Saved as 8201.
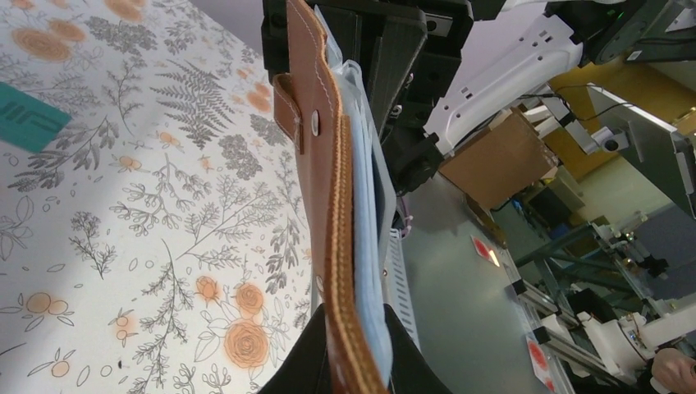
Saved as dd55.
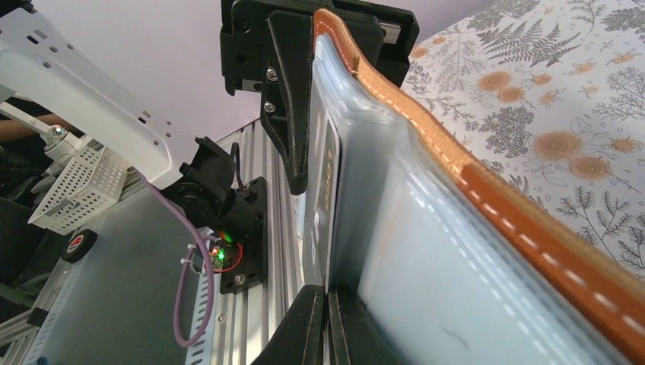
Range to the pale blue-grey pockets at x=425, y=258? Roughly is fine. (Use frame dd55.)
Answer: approx. 6cm
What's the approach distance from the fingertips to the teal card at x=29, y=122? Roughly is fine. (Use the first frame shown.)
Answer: approx. 20cm
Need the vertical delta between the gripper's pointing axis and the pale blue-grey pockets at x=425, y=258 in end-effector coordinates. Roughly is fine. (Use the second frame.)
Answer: up by 3cm
